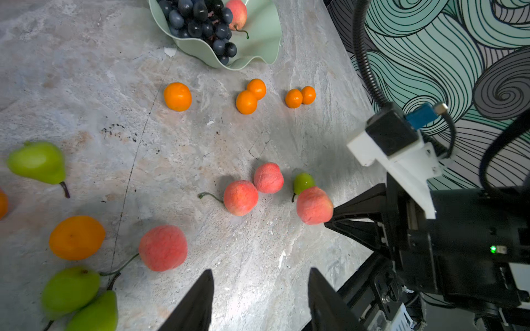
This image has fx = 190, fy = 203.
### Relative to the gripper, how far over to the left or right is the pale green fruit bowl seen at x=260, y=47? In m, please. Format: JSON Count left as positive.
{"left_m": -0.003}

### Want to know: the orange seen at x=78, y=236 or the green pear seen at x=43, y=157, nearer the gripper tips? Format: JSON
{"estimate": "orange"}

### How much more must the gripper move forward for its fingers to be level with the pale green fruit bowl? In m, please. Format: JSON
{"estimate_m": 0.298}

